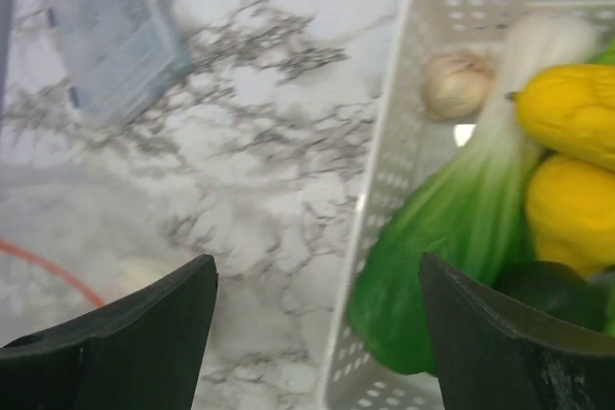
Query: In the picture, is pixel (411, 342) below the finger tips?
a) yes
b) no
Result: a)
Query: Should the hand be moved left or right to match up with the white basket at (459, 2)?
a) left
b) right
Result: b)
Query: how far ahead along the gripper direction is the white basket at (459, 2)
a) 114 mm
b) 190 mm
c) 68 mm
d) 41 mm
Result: b)
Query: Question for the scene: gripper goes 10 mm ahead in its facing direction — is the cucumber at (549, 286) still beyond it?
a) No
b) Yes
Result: b)
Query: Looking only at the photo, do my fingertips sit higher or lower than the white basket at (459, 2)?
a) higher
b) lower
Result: b)
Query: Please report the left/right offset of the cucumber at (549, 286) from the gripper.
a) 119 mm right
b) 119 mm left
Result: a)
